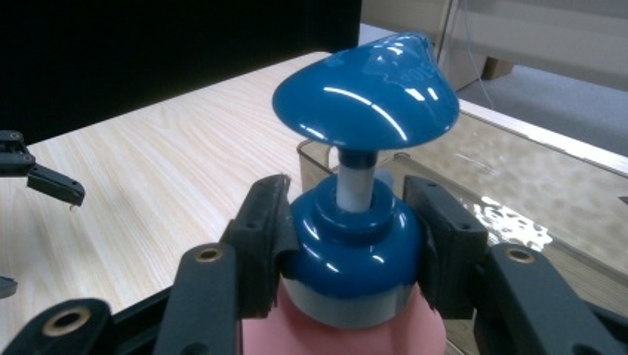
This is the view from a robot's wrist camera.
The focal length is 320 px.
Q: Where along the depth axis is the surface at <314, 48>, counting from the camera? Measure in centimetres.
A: That's 146 cm.
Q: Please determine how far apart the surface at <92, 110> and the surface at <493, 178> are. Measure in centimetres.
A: roughly 97 cm
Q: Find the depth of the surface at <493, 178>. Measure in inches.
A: Somewhere near 12 in.
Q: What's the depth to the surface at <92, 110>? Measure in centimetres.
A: Looks like 86 cm.
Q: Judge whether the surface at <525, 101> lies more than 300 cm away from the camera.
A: Nope.
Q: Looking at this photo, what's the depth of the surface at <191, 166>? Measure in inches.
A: The camera is 14 in from the surface at <191, 166>.
